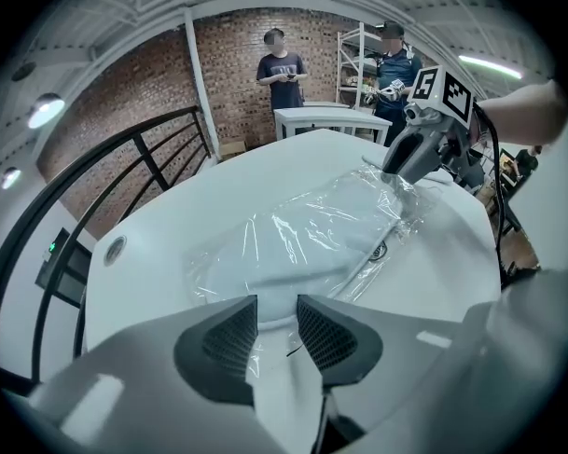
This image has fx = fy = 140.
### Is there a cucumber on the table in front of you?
No, there is no cucumber on the table.

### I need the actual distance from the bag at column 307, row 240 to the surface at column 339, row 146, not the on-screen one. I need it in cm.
~33 centimetres

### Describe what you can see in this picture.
A clear plastic package with something pale inside lies on a white table between two grippers, with a black railing to the left and two people standing near a brick wall in the background.

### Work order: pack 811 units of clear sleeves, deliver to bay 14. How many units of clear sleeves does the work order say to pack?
The work order says to pack 811 units.

